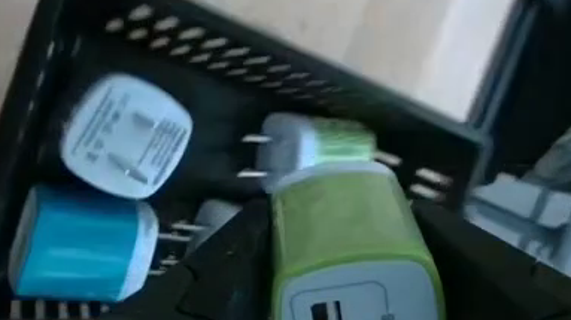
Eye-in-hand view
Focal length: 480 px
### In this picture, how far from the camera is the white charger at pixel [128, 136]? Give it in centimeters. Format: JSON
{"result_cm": 12.8}

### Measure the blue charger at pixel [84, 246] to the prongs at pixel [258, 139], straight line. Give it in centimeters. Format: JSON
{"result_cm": 7.1}

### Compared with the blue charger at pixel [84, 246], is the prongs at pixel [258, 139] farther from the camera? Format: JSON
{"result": true}

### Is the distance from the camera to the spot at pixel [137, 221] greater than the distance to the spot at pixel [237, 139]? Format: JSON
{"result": false}

